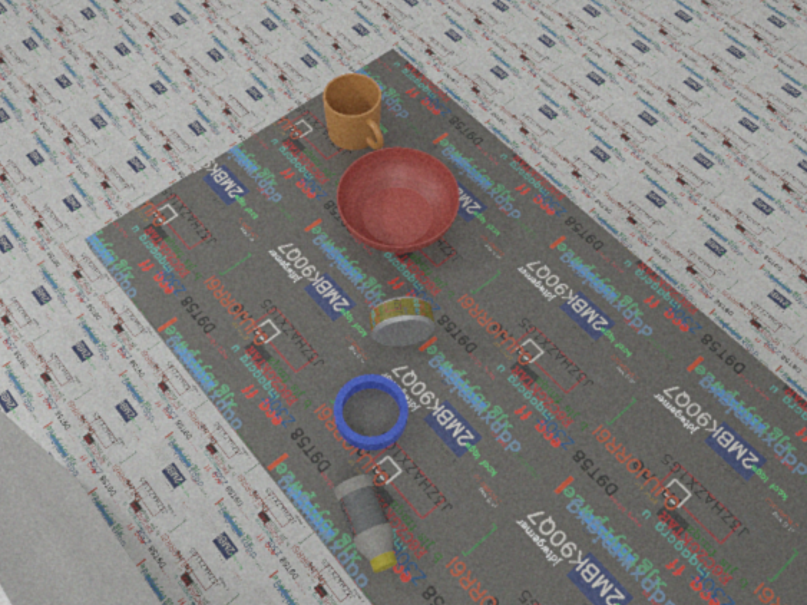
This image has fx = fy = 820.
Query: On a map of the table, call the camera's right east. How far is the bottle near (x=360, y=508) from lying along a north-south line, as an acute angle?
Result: 26 deg
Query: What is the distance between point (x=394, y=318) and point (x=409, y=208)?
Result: 0.238 m
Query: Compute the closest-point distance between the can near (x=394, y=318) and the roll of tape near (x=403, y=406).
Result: 0.047 m
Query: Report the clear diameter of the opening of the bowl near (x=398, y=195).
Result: 0.172 m
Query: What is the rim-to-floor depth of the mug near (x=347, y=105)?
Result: 0.078 m
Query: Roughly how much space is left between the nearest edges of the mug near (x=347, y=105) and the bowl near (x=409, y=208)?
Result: 0.018 m
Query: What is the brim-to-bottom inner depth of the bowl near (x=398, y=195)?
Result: 0.050 m
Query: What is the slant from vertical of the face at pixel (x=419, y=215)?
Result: 90 deg
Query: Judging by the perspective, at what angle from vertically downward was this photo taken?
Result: 28 deg
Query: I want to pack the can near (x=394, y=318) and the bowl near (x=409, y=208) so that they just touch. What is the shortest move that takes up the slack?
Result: 0.089 m
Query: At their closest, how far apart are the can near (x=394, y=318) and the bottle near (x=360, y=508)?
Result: 0.182 m
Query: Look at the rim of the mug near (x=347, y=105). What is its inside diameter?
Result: 0.082 m
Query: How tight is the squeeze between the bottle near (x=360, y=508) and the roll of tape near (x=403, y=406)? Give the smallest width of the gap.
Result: 0.041 m
